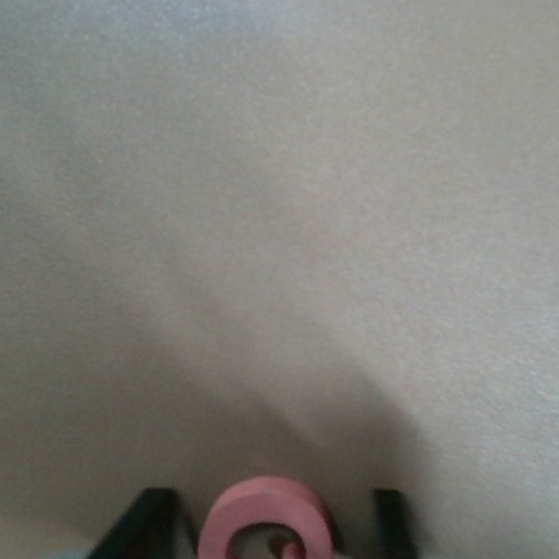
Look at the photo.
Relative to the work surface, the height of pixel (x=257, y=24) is 0.0 centimetres.
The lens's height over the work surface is 14.3 centimetres.
